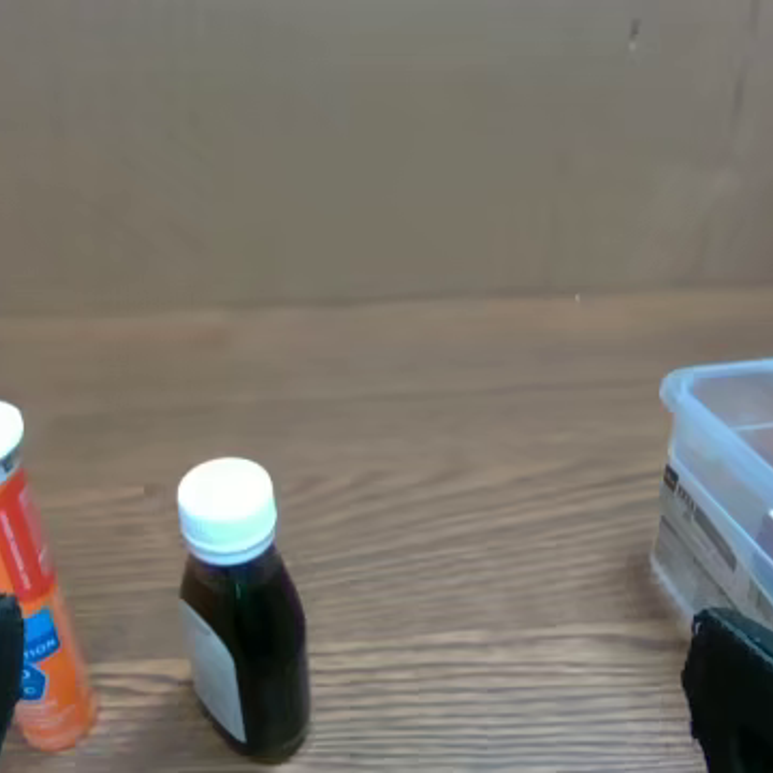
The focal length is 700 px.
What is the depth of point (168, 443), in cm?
43.3
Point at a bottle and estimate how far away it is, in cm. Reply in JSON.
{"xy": [237, 598], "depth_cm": 21.9}
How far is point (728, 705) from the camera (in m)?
0.085
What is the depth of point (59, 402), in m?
0.475
